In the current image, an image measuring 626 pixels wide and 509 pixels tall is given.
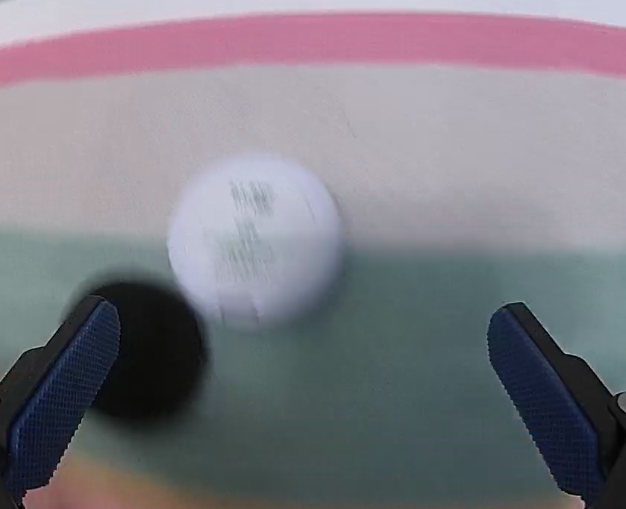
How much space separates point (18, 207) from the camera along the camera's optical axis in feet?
0.608

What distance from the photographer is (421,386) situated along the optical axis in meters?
0.146

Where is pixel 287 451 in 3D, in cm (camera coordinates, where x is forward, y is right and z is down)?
(14.4, -0.8, 6.6)

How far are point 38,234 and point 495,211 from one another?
0.191 m

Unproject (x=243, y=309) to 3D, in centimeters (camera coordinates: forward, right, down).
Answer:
(14.6, -2.2, 1.8)

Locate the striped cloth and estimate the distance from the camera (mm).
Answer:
[559, 269], 152 mm

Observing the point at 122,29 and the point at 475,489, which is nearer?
the point at 475,489

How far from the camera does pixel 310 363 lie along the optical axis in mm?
153

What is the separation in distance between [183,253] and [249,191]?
0.104 feet

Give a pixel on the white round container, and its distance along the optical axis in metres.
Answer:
[257, 237], 0.152 metres

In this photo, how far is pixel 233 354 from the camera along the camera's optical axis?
156 mm

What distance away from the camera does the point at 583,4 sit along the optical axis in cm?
19.0

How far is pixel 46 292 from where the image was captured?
0.558 ft

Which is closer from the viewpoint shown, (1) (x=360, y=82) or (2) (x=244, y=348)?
(2) (x=244, y=348)

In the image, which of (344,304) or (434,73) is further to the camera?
(434,73)

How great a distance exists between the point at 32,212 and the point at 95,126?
5.1 cm

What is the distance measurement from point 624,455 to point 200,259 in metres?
0.135

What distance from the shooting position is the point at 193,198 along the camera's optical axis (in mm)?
166

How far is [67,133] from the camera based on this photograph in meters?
0.196
